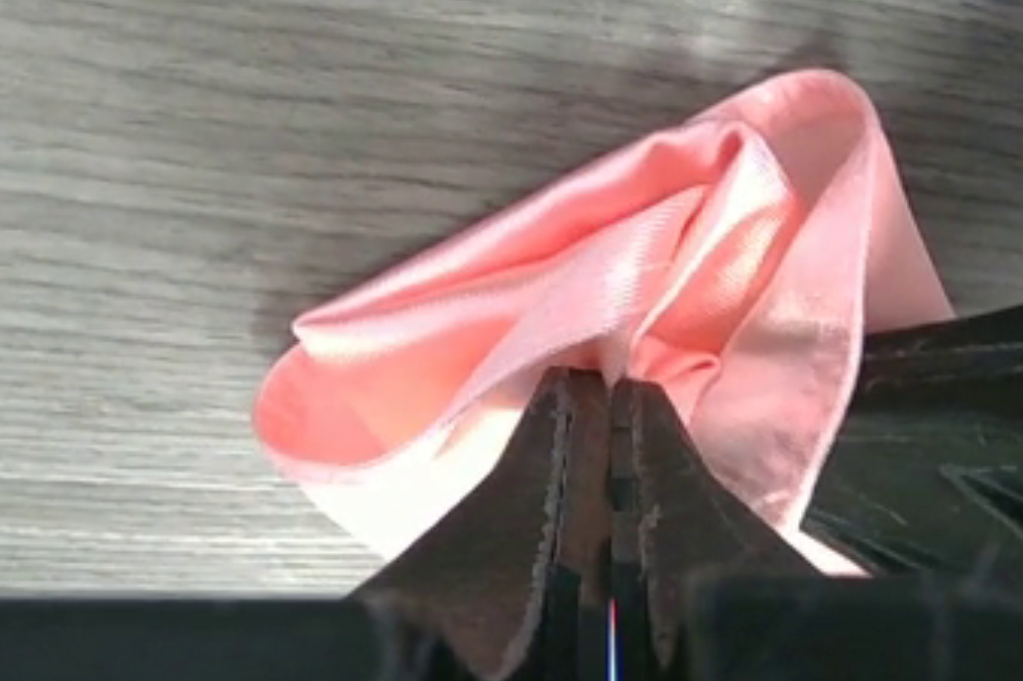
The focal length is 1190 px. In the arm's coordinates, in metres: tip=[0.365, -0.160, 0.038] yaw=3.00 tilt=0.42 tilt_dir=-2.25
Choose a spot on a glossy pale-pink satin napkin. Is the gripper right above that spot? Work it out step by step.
Glossy pale-pink satin napkin: pixel (721, 261)
Going straight down, the gripper lands at: (568, 299)
Offset right in the picture ≈ 0.016 m
Offset up in the picture ≈ 0.015 m
Picture right, in the arm's axes = (cos(yaw), sin(yaw)) = (cos(3.00), sin(3.00)) = (-0.990, 0.141)
Picture up, in the arm's axes = (-sin(yaw), cos(yaw)) = (-0.141, -0.990)
Move = offset right * picture right + offset up * picture up = 0.016 * (-0.990, 0.141) + 0.015 * (-0.141, -0.990) = (-0.018, -0.013) m
New position = tip + move = (0.365, -0.160) + (-0.018, -0.013) = (0.347, -0.173) m
Distance to move = sqrt((-0.018)^2 + (-0.013)^2) = 0.022 m
Lined up (within 0.02 m)? 0.022 >= 0.02, so no
